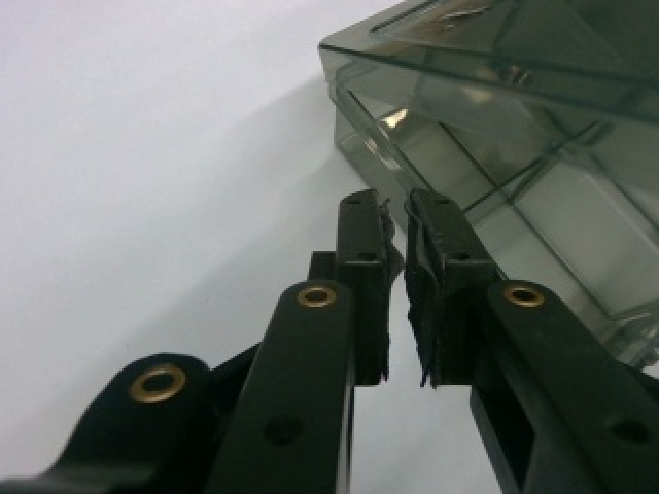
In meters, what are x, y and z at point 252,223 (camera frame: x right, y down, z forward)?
(-0.029, -0.009, 0.176)

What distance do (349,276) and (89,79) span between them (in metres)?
0.169

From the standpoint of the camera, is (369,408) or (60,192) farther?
(60,192)

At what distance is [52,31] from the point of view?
0.202m

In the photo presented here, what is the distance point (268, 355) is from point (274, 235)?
0.113 metres

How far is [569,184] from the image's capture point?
0.184 metres

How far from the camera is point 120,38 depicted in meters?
0.203

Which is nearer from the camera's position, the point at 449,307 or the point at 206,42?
the point at 449,307

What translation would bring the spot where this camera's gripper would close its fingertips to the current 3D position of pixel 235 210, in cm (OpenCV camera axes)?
(-4.9, -0.9, 7.0)

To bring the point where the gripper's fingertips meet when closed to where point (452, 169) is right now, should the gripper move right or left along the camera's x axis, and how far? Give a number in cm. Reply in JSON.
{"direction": "right", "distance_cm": 4.0}

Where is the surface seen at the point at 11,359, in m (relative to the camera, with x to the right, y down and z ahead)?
(-0.104, 0.037, 0.154)

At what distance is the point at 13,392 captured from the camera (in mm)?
150

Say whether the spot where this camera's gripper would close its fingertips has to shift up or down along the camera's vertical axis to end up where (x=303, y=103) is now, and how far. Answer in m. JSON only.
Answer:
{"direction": "up", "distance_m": 0.058}

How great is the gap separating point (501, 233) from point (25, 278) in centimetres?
17.7

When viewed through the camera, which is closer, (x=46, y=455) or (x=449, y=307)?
(x=449, y=307)

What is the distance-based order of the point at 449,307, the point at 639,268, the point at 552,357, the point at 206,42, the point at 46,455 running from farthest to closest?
the point at 206,42
the point at 639,268
the point at 46,455
the point at 449,307
the point at 552,357

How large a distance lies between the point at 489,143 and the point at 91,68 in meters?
0.173

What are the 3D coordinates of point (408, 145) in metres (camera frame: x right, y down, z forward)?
(0.034, -0.044, 0.191)

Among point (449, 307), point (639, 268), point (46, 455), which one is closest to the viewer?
point (449, 307)

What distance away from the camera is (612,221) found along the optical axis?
0.587 ft

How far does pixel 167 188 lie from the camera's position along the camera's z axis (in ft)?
0.587

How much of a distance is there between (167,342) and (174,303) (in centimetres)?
1.4

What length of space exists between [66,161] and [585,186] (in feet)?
0.696

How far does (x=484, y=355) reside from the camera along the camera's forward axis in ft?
0.250

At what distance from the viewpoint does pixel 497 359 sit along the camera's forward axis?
0.071 metres

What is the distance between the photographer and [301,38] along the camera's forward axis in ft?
0.691

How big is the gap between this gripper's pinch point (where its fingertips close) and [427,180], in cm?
8.6
